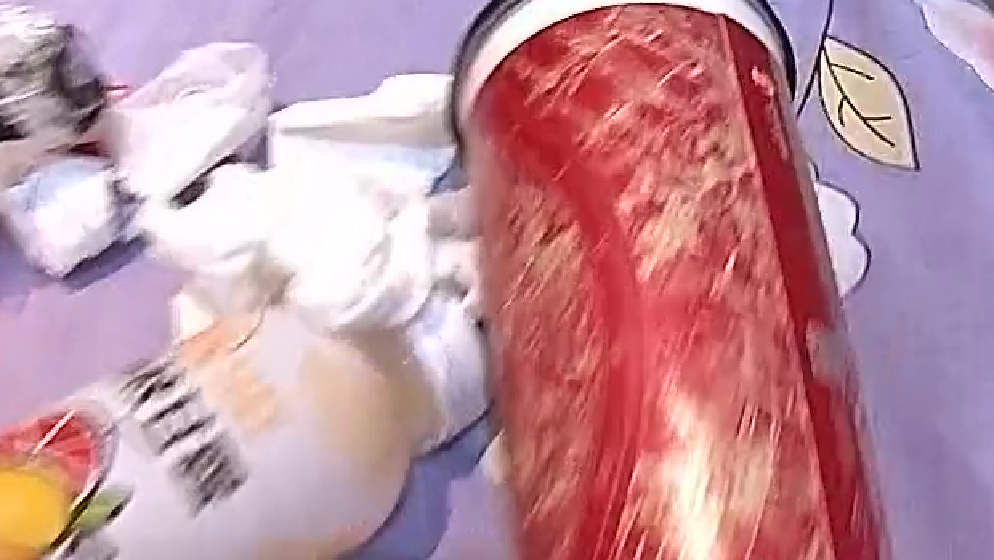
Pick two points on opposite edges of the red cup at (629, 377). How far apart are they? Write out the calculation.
Physical span ≈ 6.8 cm
Edge pixels: (494, 397), (846, 346)
Span in the image = √((846 − 494)² + (397 − 346)²) = 356 px
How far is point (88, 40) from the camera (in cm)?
35.4
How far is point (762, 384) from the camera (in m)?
0.166
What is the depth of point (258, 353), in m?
0.211
